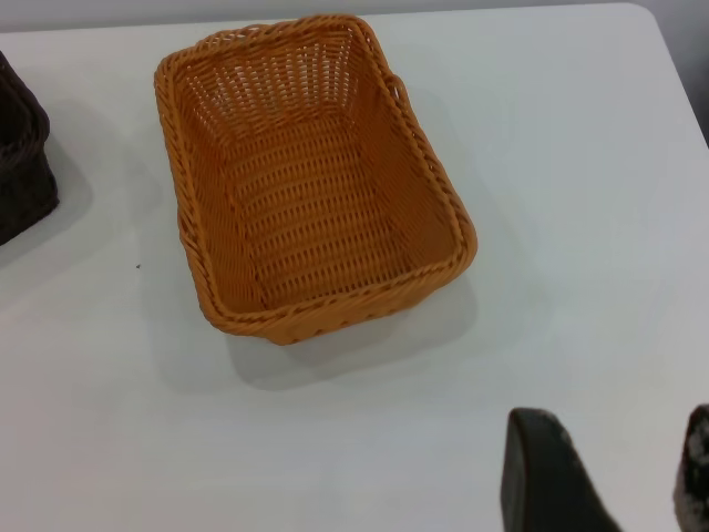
* **depth order pixel [245, 182] vs pixel [328, 361] - farther:** Pixel [245, 182].
* **depth reading for pixel [63, 205]:** 607 millimetres.
* **depth of pixel [234, 284]:** 508 millimetres.
* **pixel [52, 450] z distance from camera:** 485 millimetres.
* **pixel [264, 423] depth estimate:** 489 millimetres.
* **pixel [75, 426] depth:** 494 millimetres.
* **3D dist pixel [75, 426] to pixel [63, 205]:** 213 millimetres.
